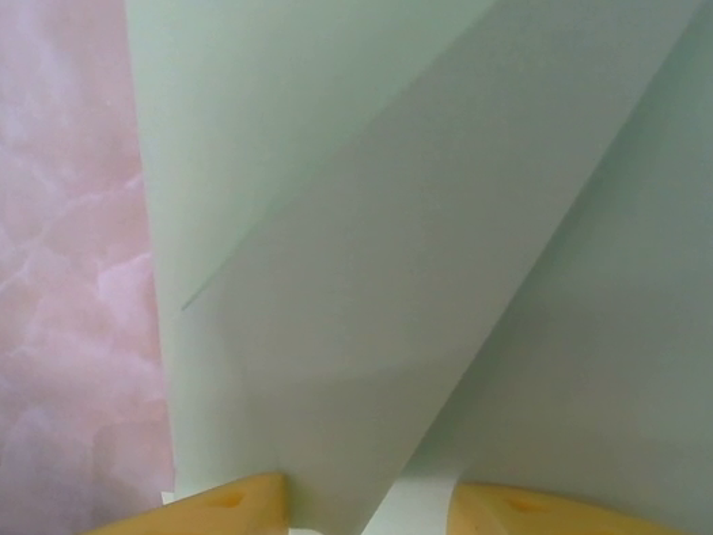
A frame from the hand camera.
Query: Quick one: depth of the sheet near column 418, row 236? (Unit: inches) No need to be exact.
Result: 3 inches
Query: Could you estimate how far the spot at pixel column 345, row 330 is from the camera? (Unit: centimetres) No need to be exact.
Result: 9 centimetres
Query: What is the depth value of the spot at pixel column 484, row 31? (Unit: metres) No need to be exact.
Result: 0.07 metres
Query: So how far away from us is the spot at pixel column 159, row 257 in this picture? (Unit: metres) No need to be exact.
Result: 0.10 metres
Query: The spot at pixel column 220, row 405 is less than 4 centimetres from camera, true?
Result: No
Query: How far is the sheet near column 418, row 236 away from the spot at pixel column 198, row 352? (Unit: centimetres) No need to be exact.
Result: 5 centimetres
